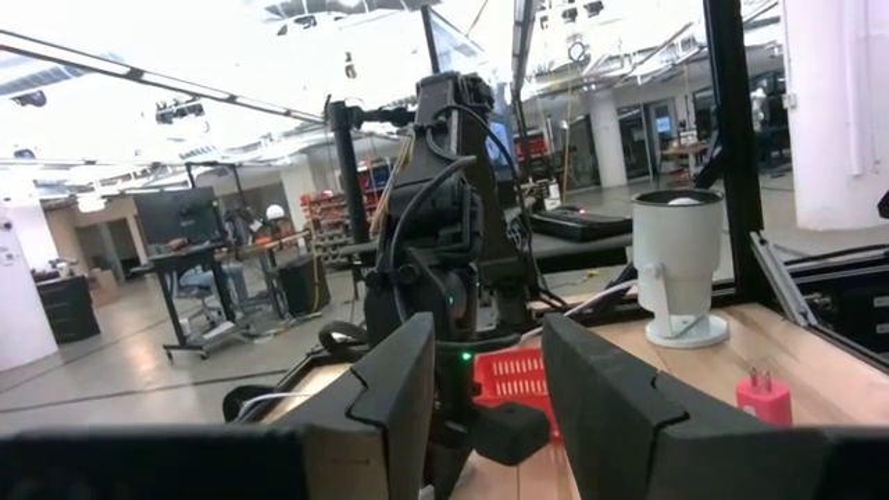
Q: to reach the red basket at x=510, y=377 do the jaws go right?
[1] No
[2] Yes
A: 2
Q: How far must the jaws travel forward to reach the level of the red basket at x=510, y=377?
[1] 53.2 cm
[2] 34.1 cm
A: 2
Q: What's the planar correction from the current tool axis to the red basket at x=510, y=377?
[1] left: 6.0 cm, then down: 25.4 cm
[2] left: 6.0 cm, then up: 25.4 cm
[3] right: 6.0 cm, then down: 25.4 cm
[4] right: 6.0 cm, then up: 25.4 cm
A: 3
